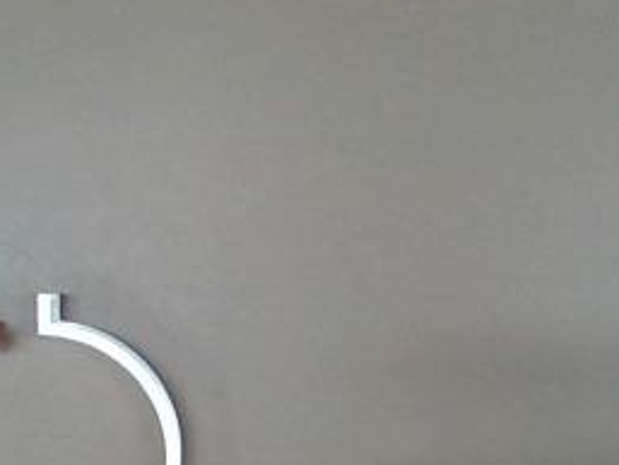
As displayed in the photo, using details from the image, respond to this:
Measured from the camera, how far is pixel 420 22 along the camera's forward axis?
0.609 metres

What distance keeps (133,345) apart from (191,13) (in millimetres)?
211

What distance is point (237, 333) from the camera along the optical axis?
0.588 meters

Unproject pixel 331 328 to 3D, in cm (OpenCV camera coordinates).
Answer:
(1.3, 6.2, 59.0)

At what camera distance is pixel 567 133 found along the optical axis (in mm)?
606

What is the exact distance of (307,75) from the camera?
60.4 centimetres

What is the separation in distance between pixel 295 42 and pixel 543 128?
0.539ft

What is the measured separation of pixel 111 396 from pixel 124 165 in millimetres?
146

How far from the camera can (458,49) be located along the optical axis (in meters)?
0.609

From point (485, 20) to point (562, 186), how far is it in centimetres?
11.4

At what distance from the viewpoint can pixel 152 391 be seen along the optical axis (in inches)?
22.09

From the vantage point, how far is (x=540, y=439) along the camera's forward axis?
0.588 meters

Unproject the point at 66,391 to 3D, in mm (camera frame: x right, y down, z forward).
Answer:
(-155, 101, 581)

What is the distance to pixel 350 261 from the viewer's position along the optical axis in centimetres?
59.5

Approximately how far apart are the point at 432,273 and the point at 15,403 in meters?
0.277

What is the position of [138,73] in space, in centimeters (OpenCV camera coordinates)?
(-10.8, -9.8, 60.1)

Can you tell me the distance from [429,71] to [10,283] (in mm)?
295

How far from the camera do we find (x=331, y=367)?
0.588 metres
